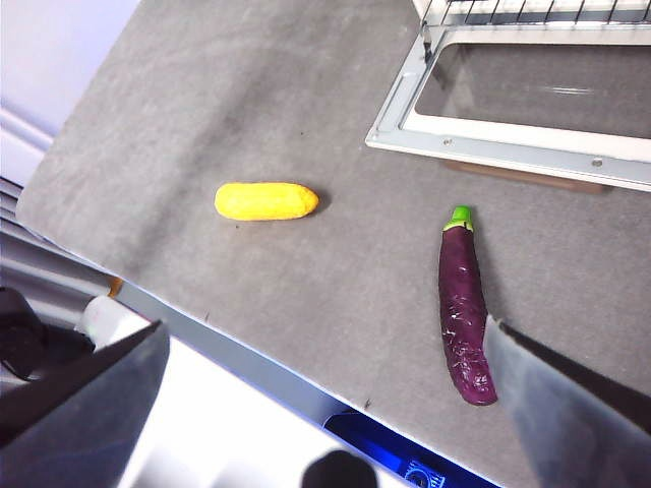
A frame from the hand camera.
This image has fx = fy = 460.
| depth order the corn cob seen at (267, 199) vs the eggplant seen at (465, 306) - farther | the corn cob |
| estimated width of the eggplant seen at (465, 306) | 3.5 cm |
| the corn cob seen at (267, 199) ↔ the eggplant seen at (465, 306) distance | 24.0 cm |
